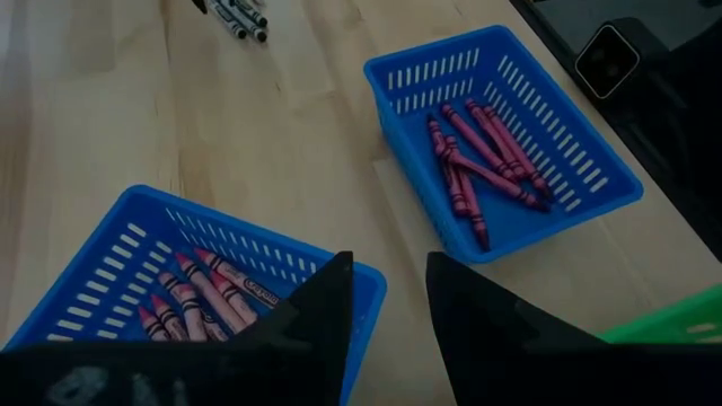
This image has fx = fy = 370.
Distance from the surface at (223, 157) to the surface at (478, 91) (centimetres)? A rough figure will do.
21 cm
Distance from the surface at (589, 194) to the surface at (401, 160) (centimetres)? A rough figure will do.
12 cm
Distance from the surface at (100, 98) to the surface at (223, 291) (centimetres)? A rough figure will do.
21 cm
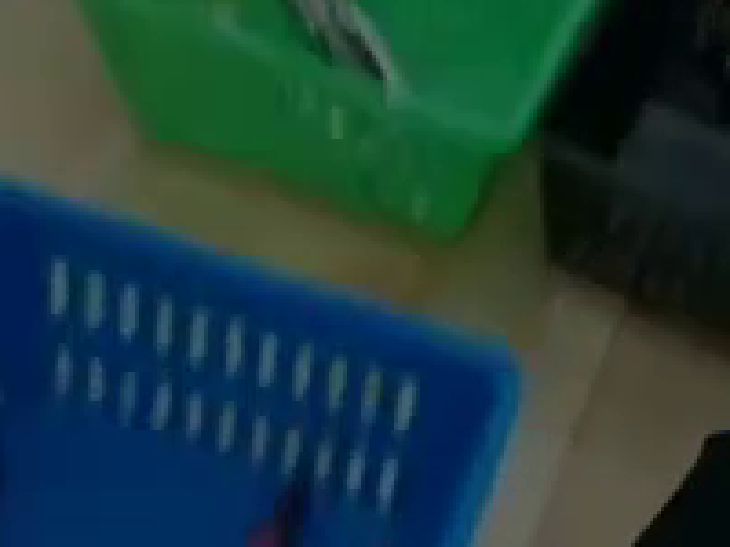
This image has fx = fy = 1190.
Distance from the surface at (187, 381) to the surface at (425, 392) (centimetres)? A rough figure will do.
5 cm
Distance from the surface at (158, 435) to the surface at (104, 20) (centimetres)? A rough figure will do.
9 cm
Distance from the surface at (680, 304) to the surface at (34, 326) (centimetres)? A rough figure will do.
15 cm
